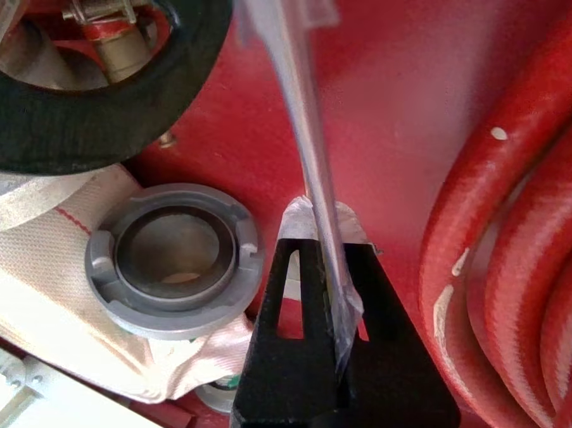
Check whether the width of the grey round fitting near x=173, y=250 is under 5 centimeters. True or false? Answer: false
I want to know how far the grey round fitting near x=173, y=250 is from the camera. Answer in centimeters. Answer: 26.7 centimeters
